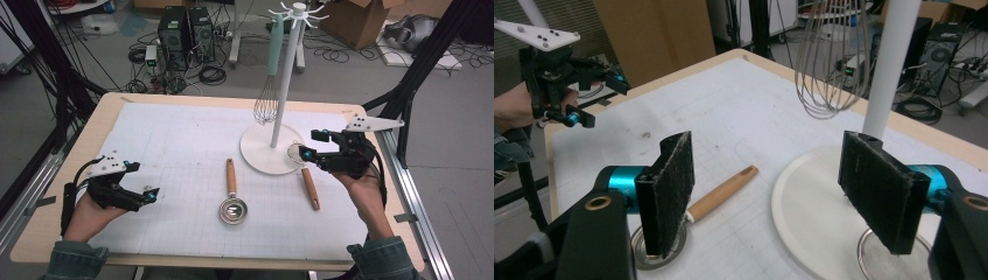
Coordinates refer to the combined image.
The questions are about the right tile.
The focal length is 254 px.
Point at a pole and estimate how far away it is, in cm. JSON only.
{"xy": [890, 64], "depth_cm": 19.3}
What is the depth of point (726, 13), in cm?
216.6
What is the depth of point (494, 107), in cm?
38.2
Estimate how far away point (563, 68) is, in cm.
38.2
